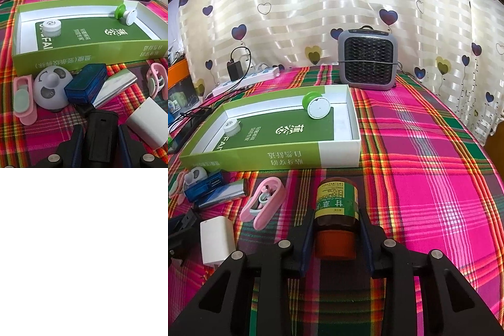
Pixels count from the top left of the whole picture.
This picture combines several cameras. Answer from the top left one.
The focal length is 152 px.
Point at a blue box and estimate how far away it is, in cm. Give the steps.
Position in the image: (87, 84)
Edges: (73, 76), (100, 90)
Apparent size = √((100 - 73)² + (90 - 76)²) = 30 px
Physical size ≈ 2.8 cm
Distance from the camera = focal length × physical size / apparent size = 152 × 2.8 / 30 = 14.2 cm
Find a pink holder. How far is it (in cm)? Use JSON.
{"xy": [23, 98], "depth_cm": 11.4}
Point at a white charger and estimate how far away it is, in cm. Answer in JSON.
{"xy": [151, 127], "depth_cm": 12.0}
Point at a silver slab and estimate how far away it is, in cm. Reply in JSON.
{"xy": [116, 86], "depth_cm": 15.6}
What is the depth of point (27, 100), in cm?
11.4
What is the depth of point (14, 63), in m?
0.127
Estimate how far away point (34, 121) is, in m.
0.125
